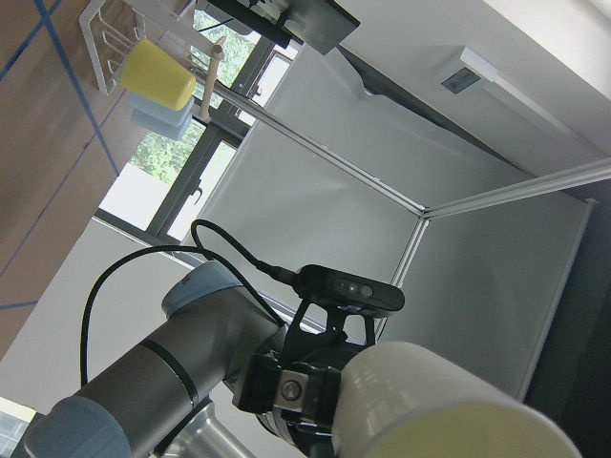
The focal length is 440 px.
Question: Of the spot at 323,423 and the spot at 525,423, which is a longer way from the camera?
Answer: the spot at 323,423

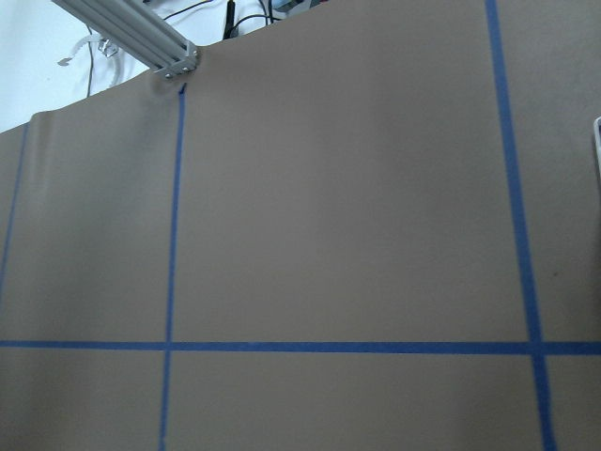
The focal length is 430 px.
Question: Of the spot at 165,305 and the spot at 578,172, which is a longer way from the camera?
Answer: the spot at 165,305

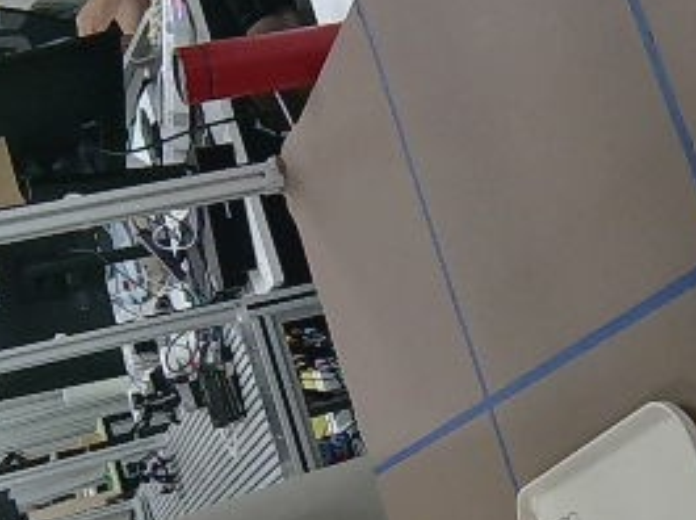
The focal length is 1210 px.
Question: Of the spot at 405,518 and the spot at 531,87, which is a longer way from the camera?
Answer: the spot at 405,518

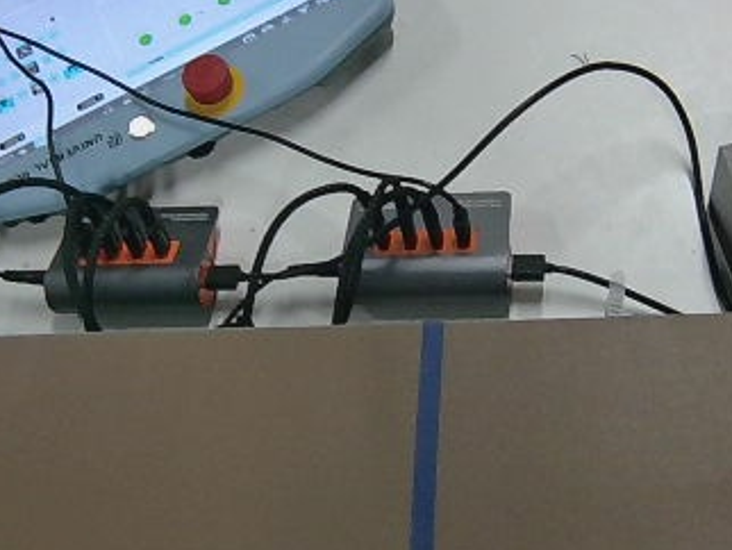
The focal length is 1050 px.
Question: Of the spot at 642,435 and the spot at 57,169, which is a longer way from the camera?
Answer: the spot at 57,169

